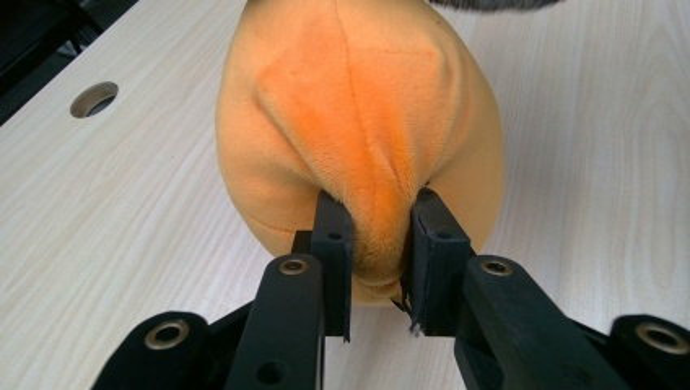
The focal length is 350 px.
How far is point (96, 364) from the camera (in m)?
0.199
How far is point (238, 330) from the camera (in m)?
0.068
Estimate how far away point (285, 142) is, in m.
0.089
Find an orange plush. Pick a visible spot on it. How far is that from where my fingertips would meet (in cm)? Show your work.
Where the fingertips would meet: at (375, 218), depth ~ 11.4 cm
Orange plush: at (358, 112), depth ~ 8.3 cm
Forward = object depth - fingertip depth = 8.3 - 11.4 = -3.1 cm
Right of the fingertips ~ -0.6 cm
Down from the fingertips ~ -2.7 cm
Total distance = sqrt(forward**2 + right**2 + down**2) = sqrt((-3.1)**2 + (-0.6)**2 + (-2.7)**2) = 4.2 cm
